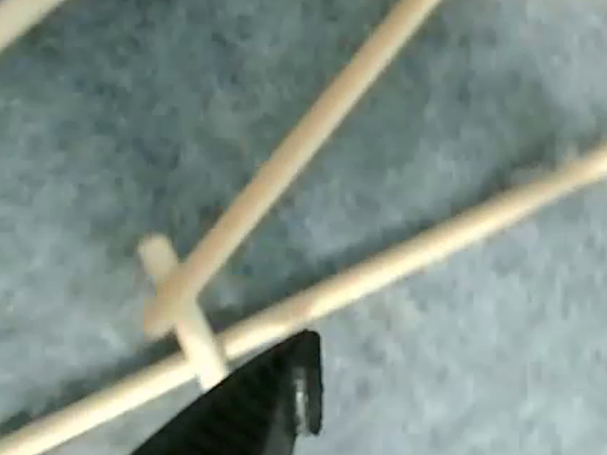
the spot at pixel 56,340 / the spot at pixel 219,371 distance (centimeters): 3.1
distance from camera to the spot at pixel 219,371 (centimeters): 13.1
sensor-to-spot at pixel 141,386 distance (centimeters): 13.1
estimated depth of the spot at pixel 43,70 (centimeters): 11.8
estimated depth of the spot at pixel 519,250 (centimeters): 14.1
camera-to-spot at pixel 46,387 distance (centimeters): 12.9
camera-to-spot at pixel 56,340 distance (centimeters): 12.7
